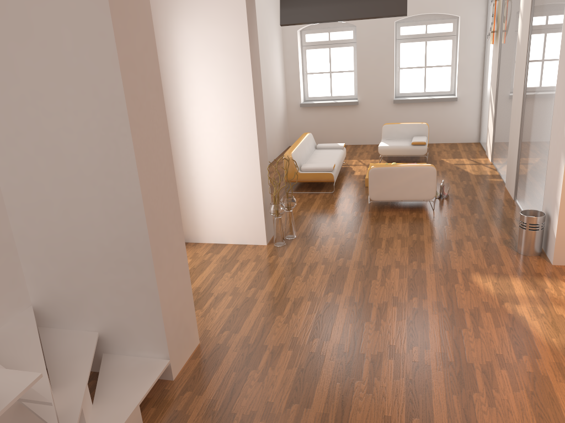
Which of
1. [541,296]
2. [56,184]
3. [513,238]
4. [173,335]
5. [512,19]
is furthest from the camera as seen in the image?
[512,19]

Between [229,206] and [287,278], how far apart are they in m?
1.34

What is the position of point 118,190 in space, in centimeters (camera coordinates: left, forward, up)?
(109, 326, 14)

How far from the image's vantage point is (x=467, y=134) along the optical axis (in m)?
10.7

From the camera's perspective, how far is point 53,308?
12.4ft

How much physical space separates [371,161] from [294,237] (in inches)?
163

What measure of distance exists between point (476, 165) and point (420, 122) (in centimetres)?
151

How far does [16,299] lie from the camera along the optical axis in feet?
12.0

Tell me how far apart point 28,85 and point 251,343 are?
255 centimetres

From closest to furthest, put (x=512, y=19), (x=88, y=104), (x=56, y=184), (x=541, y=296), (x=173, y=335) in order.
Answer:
(x=88, y=104) → (x=56, y=184) → (x=173, y=335) → (x=541, y=296) → (x=512, y=19)

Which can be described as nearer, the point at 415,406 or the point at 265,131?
the point at 415,406

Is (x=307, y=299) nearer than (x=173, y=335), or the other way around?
(x=173, y=335)

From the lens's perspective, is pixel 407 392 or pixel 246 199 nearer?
pixel 407 392

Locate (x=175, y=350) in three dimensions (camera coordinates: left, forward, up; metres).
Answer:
(0.82, 3.74, -1.06)

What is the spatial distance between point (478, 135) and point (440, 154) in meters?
1.39

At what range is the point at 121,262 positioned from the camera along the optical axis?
3460mm

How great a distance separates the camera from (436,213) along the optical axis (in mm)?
6708

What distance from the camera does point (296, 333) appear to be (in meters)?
4.20

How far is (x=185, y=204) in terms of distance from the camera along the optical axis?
6171 millimetres

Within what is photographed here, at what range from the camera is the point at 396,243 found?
586cm

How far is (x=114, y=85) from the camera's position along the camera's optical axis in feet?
9.89

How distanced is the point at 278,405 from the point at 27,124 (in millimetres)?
2548

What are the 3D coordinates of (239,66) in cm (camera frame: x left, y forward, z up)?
(47, 541, 161)
